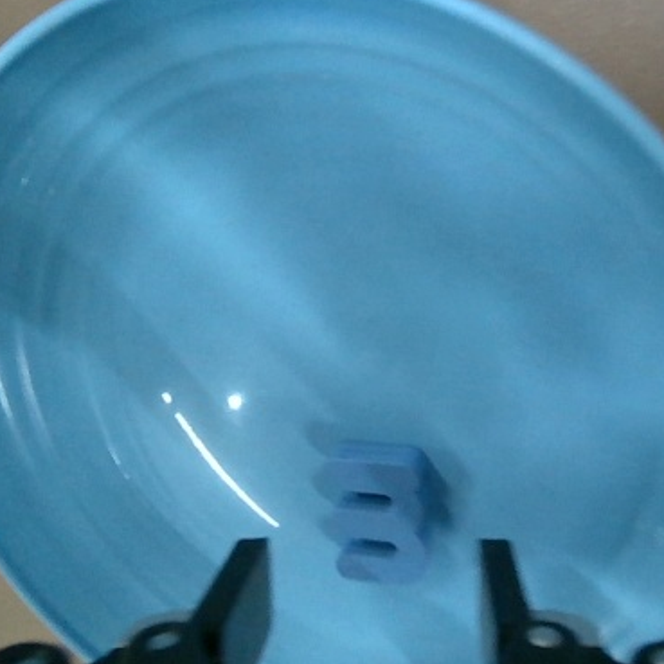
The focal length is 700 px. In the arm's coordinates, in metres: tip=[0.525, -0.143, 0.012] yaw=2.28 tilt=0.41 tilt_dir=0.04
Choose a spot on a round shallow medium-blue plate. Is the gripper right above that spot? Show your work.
Round shallow medium-blue plate: pixel (107, 233)
Spot straight below the gripper: (381, 553)
Gap right in the picture ≈ -0.065 m
Gap up in the picture ≈ 0.076 m
Picture right, in the arm's axes = (cos(yaw), sin(yaw)) = (cos(2.28), sin(2.28)) = (-0.651, 0.759)
Picture up, in the arm's axes = (-sin(yaw), cos(yaw)) = (-0.759, -0.651)
Move = gap right × picture right + gap up × picture up = -0.065 × (-0.651, 0.759) + 0.076 × (-0.759, -0.651) = (-0.015, -0.099) m
Goal = tip + move = (0.525, -0.143) + (-0.015, -0.099) = (0.510, -0.242) m
Length of the move = √((-0.015)² + (-0.099)²) = 0.100 m
Lined up (within 0.02 m)? 0.100 ≥ 0.02, so no
